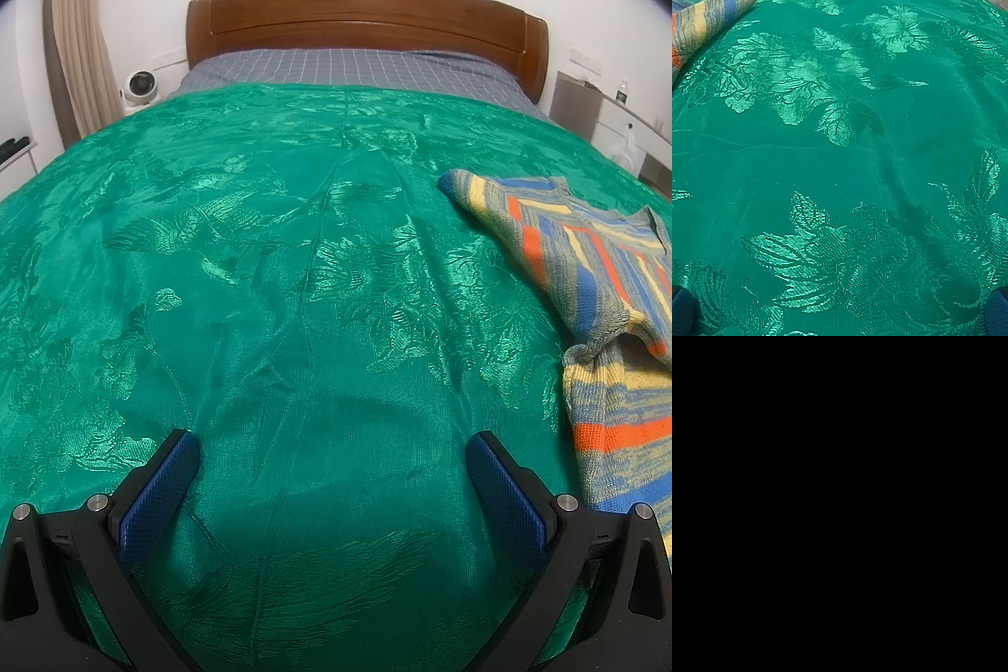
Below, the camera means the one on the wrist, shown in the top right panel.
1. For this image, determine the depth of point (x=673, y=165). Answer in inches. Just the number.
5.6
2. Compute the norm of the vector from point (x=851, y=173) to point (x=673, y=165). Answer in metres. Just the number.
0.080
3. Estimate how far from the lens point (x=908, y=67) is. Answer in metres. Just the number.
0.201
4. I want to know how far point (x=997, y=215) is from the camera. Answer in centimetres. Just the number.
12.0
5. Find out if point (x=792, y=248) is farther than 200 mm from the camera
Nope.
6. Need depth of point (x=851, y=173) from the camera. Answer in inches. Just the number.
5.6
